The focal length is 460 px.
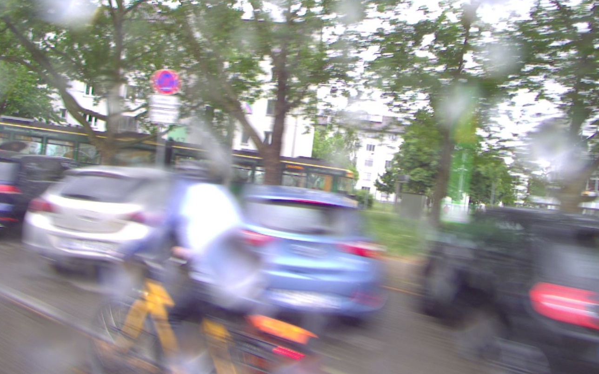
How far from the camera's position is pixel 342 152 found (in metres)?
68.7

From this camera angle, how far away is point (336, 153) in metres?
68.9

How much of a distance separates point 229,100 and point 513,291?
18.6 metres

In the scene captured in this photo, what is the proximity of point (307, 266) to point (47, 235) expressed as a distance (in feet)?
10.8

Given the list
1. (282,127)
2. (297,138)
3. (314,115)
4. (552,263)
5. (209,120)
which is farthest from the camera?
(297,138)

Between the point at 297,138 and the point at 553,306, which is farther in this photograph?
the point at 297,138

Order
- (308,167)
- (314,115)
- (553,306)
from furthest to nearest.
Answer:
1. (308,167)
2. (314,115)
3. (553,306)

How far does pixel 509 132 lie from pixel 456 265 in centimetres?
1872

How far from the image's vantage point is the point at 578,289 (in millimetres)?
3304

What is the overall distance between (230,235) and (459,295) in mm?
3281

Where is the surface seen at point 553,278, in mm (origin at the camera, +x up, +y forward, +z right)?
(-673, 3452, 1951)

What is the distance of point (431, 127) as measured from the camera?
24159 millimetres

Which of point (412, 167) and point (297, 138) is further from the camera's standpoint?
point (412, 167)

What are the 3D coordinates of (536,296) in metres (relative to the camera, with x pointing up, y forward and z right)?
(-0.79, 3.39, 1.78)

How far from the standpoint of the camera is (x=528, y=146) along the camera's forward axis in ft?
71.1

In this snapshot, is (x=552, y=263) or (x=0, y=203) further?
(x=0, y=203)

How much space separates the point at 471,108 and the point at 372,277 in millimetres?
4224

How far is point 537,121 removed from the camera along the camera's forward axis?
1853 centimetres

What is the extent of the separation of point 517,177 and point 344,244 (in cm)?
1941

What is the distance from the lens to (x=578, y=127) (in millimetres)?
12083

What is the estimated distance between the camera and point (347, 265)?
459 cm

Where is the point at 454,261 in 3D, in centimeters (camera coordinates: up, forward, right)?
(-80, 502, 172)

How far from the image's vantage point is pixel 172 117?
1136 centimetres
